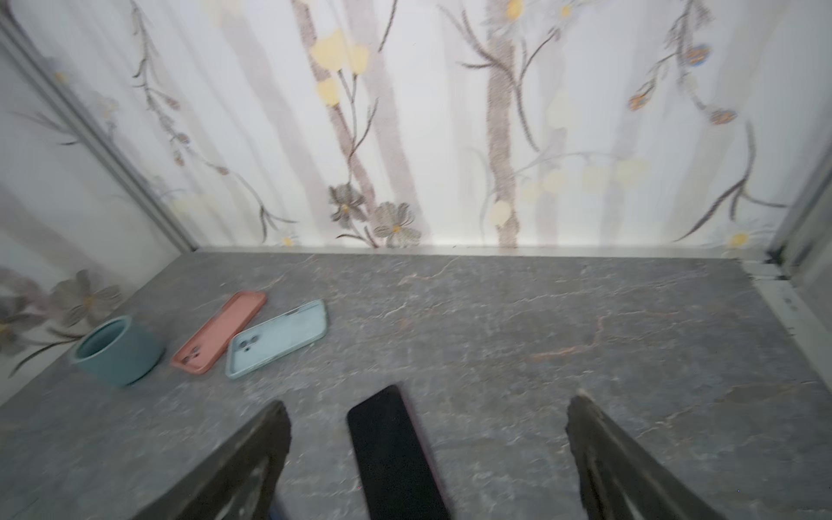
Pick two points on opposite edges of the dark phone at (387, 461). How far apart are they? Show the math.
Physical size: about 7.3 cm
Edges: (358, 471), (426, 450)
Apparent size = sqrt((426 - 358)^2 + (471 - 450)^2) = 71 px
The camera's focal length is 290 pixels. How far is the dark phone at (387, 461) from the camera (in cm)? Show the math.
Depth = focal length * physical size / apparent size = 290 * 7.3 / 71 = 29.8 cm
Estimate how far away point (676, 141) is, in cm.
39.4
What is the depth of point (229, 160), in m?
0.594
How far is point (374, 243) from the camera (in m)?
0.631
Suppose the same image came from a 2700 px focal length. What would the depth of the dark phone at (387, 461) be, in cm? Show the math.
Depth = focal length * physical size / apparent size = 2700 * 7.3 / 71 = 277.6 cm
